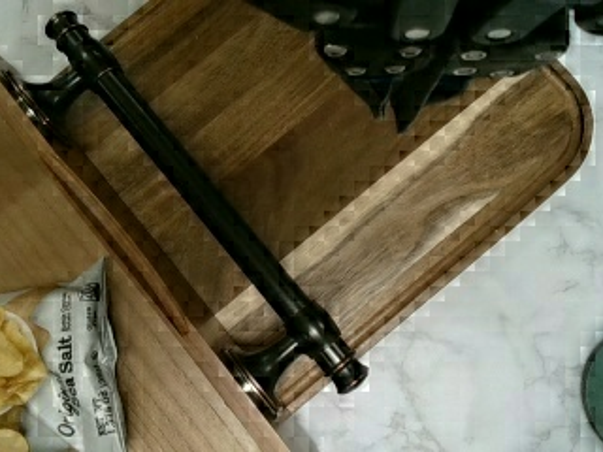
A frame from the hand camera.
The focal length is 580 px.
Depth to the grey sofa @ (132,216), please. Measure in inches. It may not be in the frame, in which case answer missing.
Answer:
missing
Does the spot at pixel (547,100) sit beyond the 10 in mark from the camera?
Answer:
yes
quick q: the spot at pixel (398,338) under 36 in from the cam?
Answer:
yes
Quick check: how far is the spot at pixel (206,243) from the darker tray @ (455,198) (inches)? It may not be in the frame, in which case answer missing.
Answer:
7.4 in
